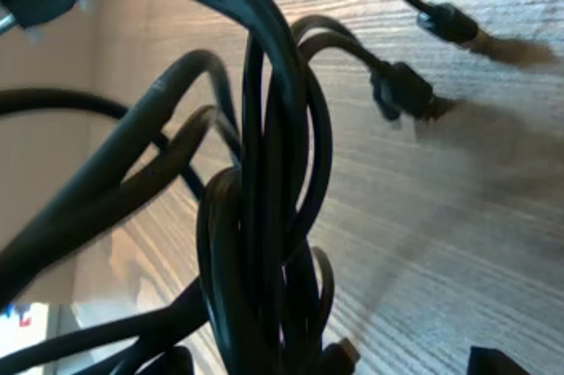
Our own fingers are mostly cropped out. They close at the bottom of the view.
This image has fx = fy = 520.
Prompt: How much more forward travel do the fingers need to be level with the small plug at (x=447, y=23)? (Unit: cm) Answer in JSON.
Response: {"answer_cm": 13.0}

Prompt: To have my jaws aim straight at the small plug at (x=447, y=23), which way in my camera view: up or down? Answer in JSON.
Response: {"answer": "up"}

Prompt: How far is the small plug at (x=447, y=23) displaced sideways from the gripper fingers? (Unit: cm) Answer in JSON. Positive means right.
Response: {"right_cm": 4.0}

